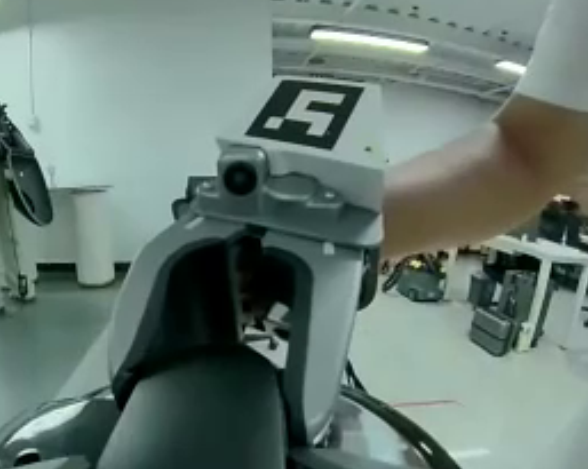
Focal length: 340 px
Tell me the distance between the camera and the spot at (x=168, y=195). About 2620 mm
Does the spot at (x=90, y=271) or the spot at (x=374, y=220) sit farther from the camera? The spot at (x=90, y=271)
Quick sanity check: the spot at (x=234, y=232) more than 400 mm out from the camera? No
